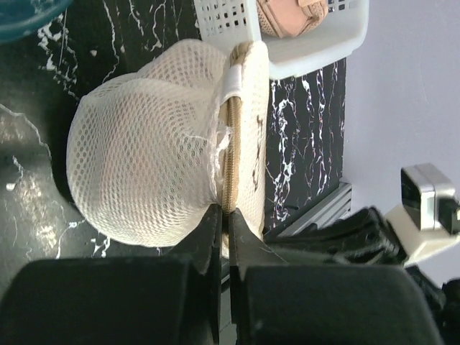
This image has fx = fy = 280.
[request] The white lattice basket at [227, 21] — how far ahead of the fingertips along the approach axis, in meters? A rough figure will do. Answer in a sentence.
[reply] The approach depth from the fingertips to the white lattice basket at [227, 21] is about 0.19 m.
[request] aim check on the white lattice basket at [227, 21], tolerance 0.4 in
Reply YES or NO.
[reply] NO
